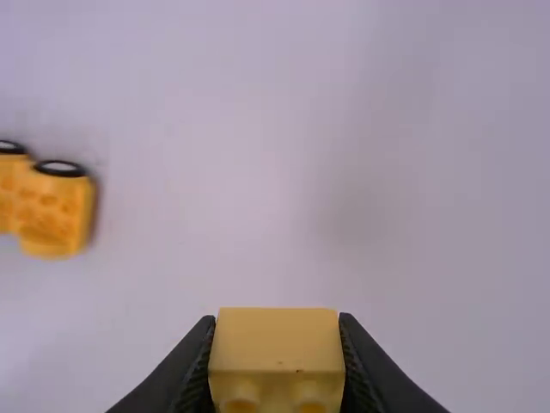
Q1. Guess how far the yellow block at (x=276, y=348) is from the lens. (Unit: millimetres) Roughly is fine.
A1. It's 78 mm away.

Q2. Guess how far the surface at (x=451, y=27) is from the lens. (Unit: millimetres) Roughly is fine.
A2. It's 162 mm away.

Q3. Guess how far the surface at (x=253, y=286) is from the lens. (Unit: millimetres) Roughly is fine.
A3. It's 216 mm away.

